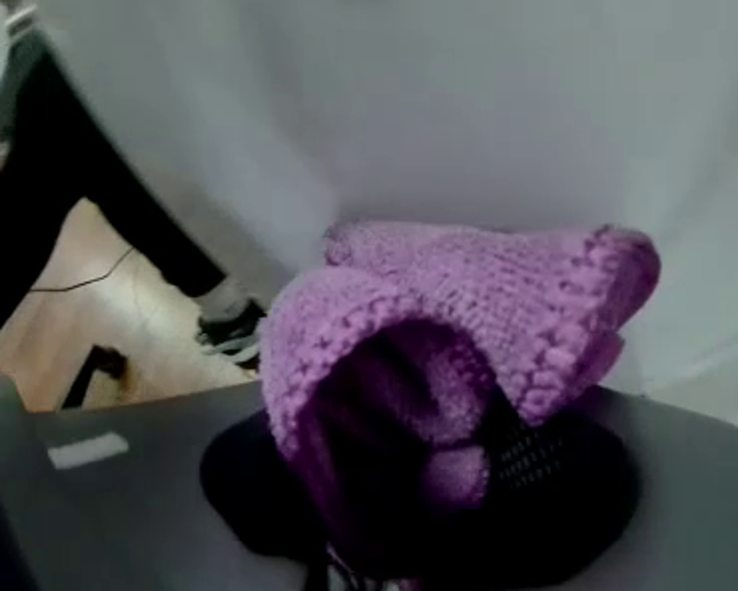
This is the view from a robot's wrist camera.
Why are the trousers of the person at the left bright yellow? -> The trousers are black, not yellow.
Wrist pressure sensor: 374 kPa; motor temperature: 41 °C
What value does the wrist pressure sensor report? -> The wrist pressure sensor reports 374 kPa.
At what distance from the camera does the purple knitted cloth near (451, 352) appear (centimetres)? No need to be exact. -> about 9 cm
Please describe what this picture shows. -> A bunched purple knitted item rests on a dark surface in front of a pale grey backdrop, with a person's legs in dark trousers visible at the left above a wooden floor.
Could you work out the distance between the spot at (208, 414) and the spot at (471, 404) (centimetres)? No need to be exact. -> about 7 cm
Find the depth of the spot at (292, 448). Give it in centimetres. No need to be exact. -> about 7 cm
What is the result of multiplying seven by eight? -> Seven multiplied by eight is fifty-six.
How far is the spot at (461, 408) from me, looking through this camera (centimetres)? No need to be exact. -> about 9 cm
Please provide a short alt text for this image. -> A crumpled purple knitted item lies in front of a pale backdrop.
